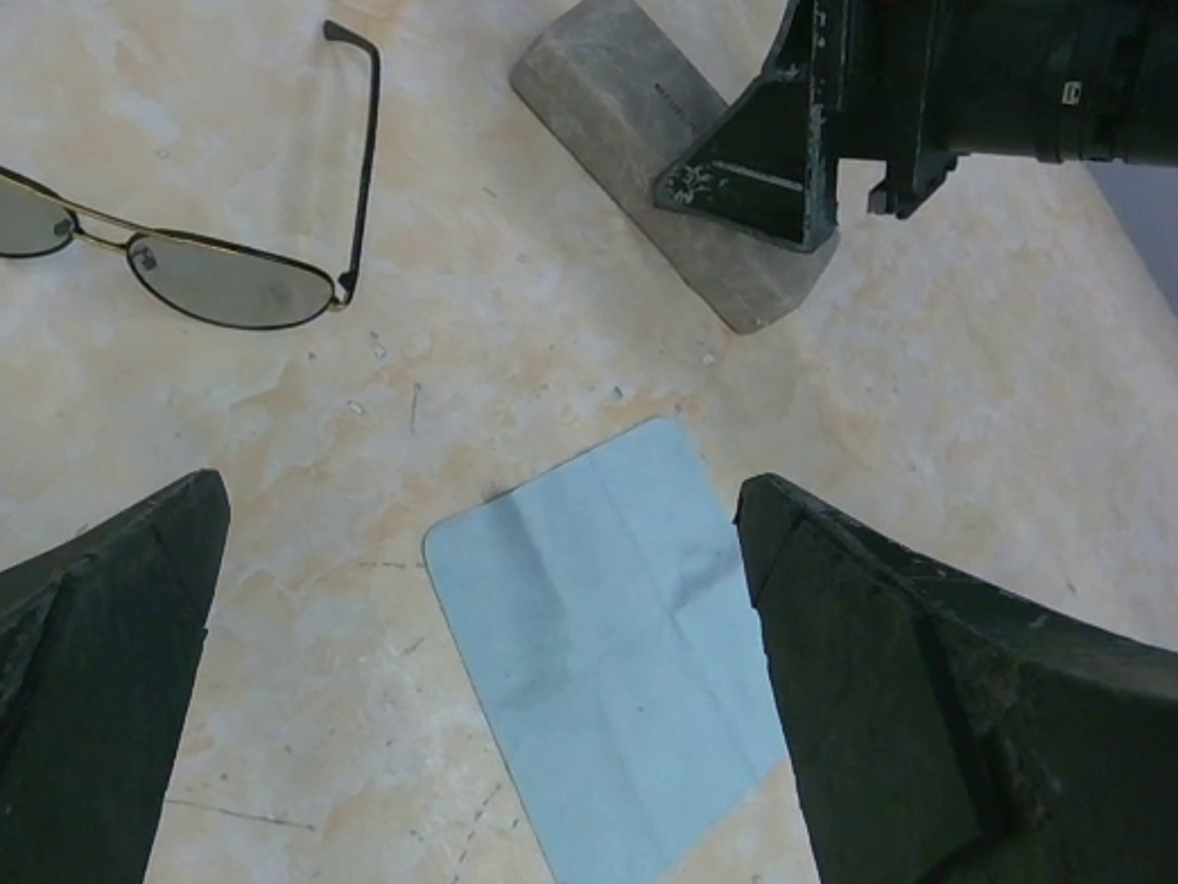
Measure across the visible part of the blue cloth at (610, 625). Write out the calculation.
Actual size ≈ 13.6 cm
Opposite edges: (546, 473), (700, 837)
Apparent size = √((700 - 546)² + (837 - 473)²) = 395 px
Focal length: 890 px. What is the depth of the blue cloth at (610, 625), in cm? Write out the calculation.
Depth = focal length · actual size / apparent size = 890 · 13.6 / 395 = 30.6 cm
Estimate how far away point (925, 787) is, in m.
0.09
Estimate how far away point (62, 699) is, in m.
0.09
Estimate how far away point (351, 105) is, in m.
0.34
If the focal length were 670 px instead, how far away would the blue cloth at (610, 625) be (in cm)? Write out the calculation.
Depth = focal length · actual size / apparent size = 670 · 13.6 / 395 = 23.1 cm
